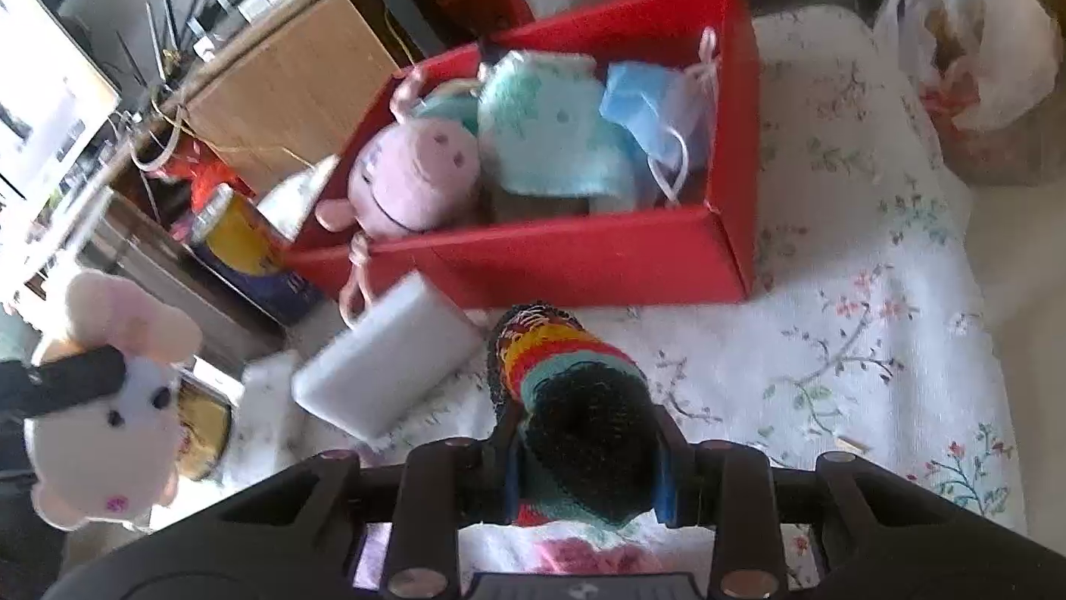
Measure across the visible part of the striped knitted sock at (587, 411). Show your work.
Real span ≈ 2.7 cm
Edge pixels: (519, 427), (649, 398)
Apparent span = √((649 - 519)² + (427 - 398)²) = 133 px
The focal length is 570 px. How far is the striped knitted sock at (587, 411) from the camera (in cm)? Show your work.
Distance = focal length × real span / apparent span = 570 × 2.7 / 133 = 11.6 cm
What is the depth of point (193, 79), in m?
0.69
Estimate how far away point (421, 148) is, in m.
0.25
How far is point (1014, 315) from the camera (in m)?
0.41
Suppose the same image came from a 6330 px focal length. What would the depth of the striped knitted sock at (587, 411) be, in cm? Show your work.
Distance = focal length × real span / apparent span = 6330 × 2.7 / 133 = 128.5 cm
